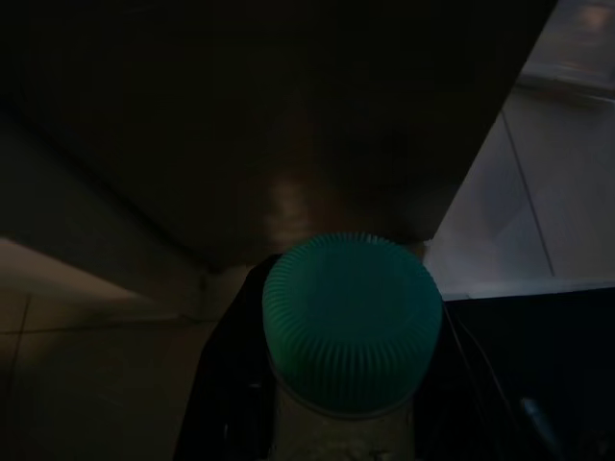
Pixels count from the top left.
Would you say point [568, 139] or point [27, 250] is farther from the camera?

Point [568, 139].

